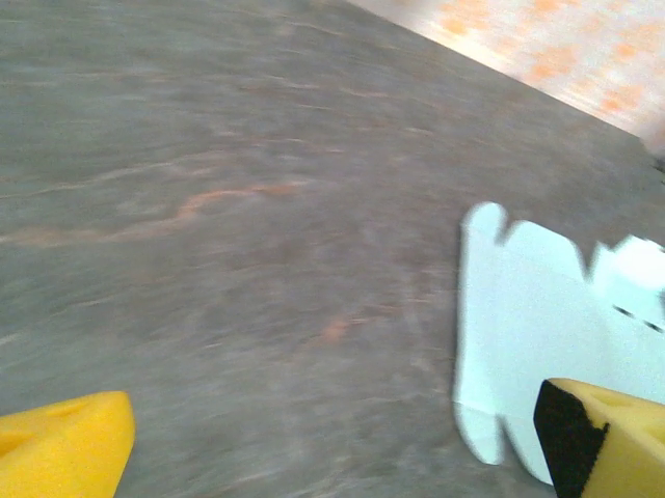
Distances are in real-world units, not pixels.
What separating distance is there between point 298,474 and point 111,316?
123mm

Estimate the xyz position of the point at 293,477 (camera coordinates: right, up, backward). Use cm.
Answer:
(-1.7, -11.6, -20.6)

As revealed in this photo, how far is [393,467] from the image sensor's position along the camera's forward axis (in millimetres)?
232

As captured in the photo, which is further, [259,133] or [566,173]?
[566,173]

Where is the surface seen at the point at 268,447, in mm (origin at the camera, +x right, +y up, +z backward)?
(-30, -101, -207)

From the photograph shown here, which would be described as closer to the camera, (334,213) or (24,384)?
(24,384)

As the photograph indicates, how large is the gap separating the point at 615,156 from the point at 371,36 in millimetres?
395

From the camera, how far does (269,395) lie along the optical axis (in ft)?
0.715

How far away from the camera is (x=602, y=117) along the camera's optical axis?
23.23 inches

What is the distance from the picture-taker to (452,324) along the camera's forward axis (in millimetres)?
297

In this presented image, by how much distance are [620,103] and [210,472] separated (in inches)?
26.48

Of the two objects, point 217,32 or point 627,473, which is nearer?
point 627,473

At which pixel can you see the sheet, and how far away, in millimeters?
(530, 332), 330 millimeters

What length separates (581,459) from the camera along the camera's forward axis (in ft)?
0.255

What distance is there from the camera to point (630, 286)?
0.432 m

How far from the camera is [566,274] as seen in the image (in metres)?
0.388

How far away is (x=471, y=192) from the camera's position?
0.373m

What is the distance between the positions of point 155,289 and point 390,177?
20.0 cm
